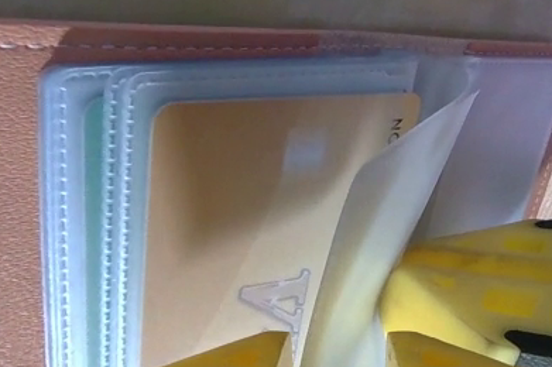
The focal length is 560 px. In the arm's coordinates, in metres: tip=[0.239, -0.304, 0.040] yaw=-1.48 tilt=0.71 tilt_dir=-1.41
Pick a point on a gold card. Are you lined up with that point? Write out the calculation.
Gold card: at (233, 222)
Going straight down, the gripper lands at: (283, 277)
Offset right in the picture: about -0.010 m
Offset up in the picture: about 0.017 m
Picture right, in the arm's axes = (cos(yaw), sin(yaw)) = (cos(-1.48), sin(-1.48)) = (0.091, -0.996)
Picture up, in the arm's axes = (-sin(yaw), cos(yaw)) = (0.996, 0.091)
Move = offset right * picture right + offset up * picture up = -0.010 * (0.091, -0.996) + 0.017 * (0.996, 0.091) = (0.016, 0.012) m
Target = tip + move = (0.239, -0.304) + (0.016, 0.012) = (0.255, -0.292) m
Distance to move = sqrt(0.016^2 + 0.012^2) = 0.02000 m
Lined up (within 0.02 m)? 0.02000 >= 0.02, so no
